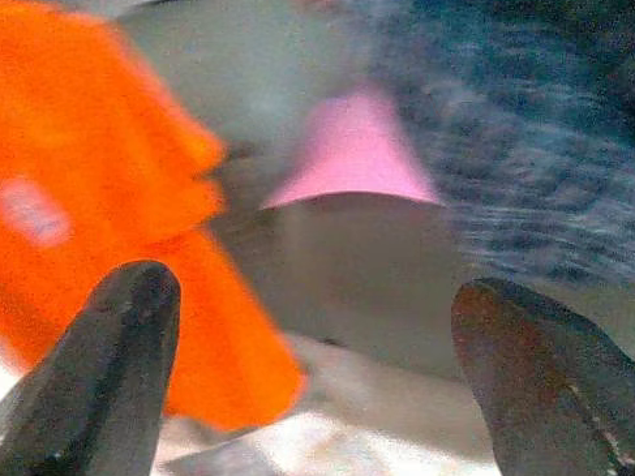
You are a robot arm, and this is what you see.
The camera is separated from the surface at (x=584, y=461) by 6.4 cm.
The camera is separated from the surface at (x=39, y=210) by 47.2 cm.
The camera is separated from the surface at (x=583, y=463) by 6.4 cm.
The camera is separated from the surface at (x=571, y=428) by 6.6 cm.
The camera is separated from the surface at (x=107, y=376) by 6.3 cm.
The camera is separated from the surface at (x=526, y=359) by 7.9 cm.
